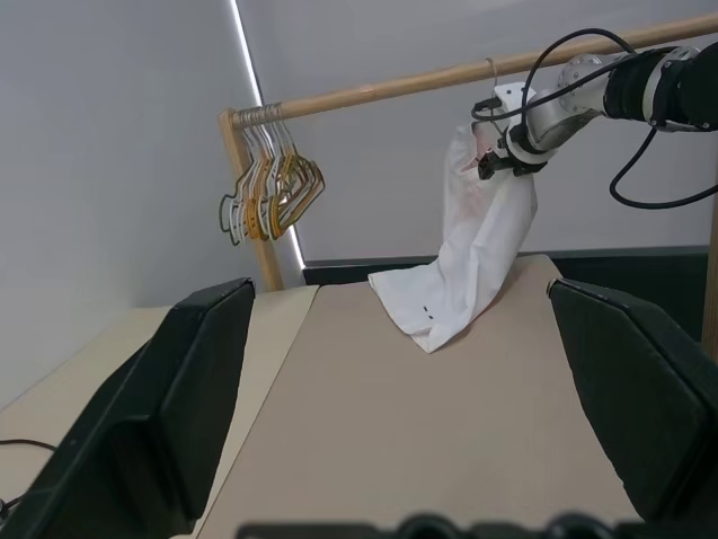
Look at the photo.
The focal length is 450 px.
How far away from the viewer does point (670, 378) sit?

From the lens, point (670, 378) is about 6.5cm away.

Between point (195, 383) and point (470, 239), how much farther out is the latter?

The additional distance from the camera to point (470, 239), beyond point (195, 383), is 57.9cm.

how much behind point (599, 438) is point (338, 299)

The camera's distance to point (338, 299) is greater than its distance to point (599, 438) by 63.0cm.

